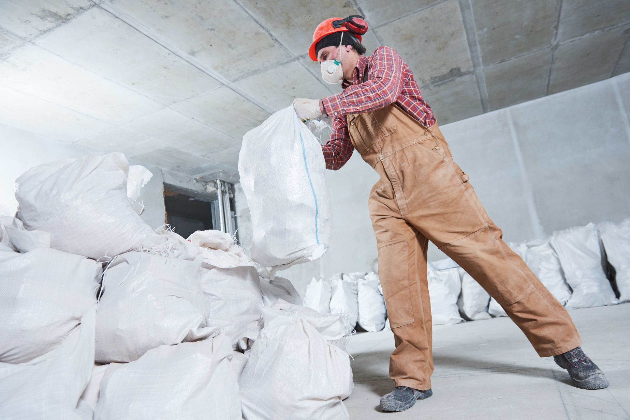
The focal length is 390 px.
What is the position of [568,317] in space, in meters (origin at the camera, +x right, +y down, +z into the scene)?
(0.78, 0.33, 1.19)

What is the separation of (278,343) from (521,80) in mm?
3938

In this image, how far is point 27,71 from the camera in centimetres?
292

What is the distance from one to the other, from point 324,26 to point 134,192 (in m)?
0.94

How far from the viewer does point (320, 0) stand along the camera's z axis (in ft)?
8.15

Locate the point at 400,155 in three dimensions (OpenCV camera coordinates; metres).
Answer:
(0.29, -0.18, 1.32)

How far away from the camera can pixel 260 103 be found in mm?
3796

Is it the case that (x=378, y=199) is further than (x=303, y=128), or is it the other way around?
(x=378, y=199)

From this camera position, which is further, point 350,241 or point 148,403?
point 350,241

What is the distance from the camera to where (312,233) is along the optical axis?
110 centimetres

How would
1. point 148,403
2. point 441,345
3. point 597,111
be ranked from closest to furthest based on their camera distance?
point 148,403, point 441,345, point 597,111

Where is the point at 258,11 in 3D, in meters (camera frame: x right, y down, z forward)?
(-0.37, -1.30, 2.55)

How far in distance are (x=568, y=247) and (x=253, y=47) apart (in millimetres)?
2946

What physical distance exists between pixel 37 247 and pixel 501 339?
2036 mm

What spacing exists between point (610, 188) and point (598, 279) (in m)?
1.46

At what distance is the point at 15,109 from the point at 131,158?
1418mm

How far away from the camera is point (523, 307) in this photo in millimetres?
1198

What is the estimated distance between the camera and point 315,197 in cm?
113

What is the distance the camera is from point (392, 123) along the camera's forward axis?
1343 mm

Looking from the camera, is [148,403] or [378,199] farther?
[378,199]

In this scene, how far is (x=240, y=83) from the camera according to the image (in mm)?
3400

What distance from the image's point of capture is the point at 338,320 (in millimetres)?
1179

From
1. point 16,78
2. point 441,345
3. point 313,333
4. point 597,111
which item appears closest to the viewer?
point 313,333
